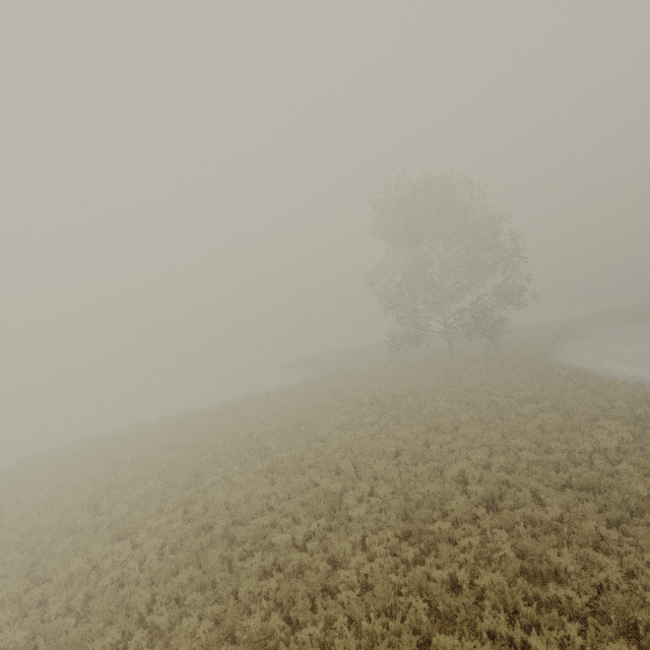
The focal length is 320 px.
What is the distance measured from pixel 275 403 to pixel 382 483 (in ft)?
46.7

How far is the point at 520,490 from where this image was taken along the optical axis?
10.9m

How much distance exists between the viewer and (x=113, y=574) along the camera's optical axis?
9.51 meters

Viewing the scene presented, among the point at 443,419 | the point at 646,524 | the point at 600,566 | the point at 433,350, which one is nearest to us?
the point at 600,566

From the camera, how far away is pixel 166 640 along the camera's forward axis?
25.4 ft

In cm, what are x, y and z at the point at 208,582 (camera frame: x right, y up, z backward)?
(-312, -691, -873)

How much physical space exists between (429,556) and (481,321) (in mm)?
22257

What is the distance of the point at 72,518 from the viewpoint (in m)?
12.8

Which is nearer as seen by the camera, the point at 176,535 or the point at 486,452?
the point at 176,535

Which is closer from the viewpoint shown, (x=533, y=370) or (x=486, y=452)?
(x=486, y=452)

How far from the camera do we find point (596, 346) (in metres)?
29.0

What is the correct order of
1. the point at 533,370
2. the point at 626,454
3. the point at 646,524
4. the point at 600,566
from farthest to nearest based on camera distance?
the point at 533,370
the point at 626,454
the point at 646,524
the point at 600,566

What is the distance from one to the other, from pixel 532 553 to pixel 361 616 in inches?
180

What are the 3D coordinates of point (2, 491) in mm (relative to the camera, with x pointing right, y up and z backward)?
(-17177, -8846, -17312)

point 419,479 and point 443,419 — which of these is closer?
point 419,479

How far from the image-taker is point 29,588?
1023cm

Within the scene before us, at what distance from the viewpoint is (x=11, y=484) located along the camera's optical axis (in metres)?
18.3

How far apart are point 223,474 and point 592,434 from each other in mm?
15857
